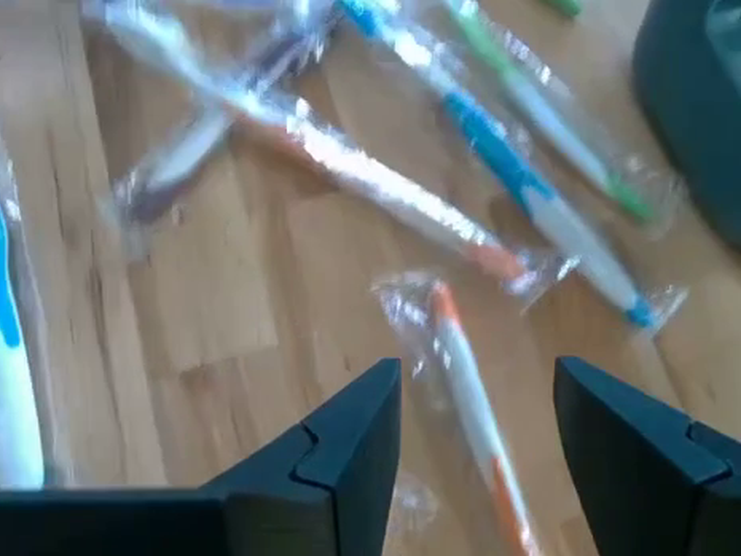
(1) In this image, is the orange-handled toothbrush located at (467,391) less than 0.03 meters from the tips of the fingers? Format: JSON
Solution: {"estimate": false}
